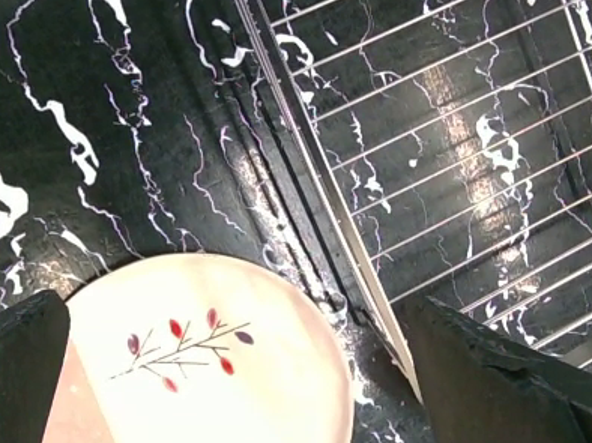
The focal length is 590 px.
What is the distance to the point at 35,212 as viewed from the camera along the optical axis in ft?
1.074

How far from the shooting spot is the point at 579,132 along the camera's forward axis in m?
0.423

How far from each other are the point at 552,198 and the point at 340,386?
0.197 meters

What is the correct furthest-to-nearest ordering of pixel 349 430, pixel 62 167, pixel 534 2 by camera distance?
pixel 534 2 → pixel 349 430 → pixel 62 167

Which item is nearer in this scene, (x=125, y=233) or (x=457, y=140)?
(x=125, y=233)

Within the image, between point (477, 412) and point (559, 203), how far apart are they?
1.149 feet

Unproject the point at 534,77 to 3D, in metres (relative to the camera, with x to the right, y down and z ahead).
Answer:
(0.160, -0.097, 0.409)

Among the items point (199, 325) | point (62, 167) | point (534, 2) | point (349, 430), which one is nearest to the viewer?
point (62, 167)

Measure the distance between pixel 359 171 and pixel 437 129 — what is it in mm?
60

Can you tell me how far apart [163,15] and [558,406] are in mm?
316

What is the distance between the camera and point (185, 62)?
345 mm

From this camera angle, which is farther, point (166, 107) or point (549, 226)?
point (549, 226)

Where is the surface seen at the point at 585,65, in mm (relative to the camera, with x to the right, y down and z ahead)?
(181, -98, 383)

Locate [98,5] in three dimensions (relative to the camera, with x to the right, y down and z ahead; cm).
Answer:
(-11.4, -12.5, 32.9)

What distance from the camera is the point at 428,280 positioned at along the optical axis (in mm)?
399

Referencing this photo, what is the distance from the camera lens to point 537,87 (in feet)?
1.347

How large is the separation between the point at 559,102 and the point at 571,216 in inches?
3.14

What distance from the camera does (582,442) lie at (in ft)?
0.255

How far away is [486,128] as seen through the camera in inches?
15.84

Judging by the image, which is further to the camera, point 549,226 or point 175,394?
point 549,226

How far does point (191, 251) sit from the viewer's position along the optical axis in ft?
1.162

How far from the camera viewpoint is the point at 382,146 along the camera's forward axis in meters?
0.374

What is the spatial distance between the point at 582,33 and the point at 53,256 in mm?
378
